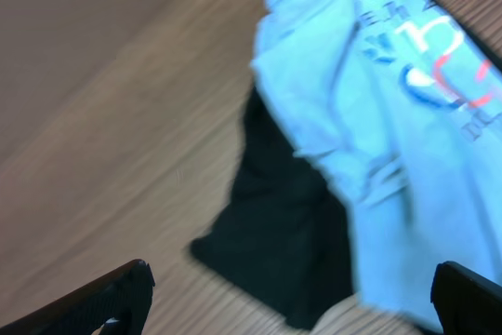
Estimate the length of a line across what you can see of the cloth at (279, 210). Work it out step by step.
True size ≈ 14.5 cm
Opposite edges: (208, 266), (322, 178)
Size in the image = √((322 - 208)² + (266 - 178)²) = 144 px
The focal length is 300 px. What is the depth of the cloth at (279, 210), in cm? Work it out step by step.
Depth = focal length × true size / size in the image = 300 × 14.5 / 144 = 30.2 cm
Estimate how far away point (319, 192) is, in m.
0.276
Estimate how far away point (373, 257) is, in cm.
26.0
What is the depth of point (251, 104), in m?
0.300
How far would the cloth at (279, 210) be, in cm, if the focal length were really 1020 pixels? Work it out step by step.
Depth = focal length × true size / size in the image = 1020 × 14.5 / 144 = 102.7 cm
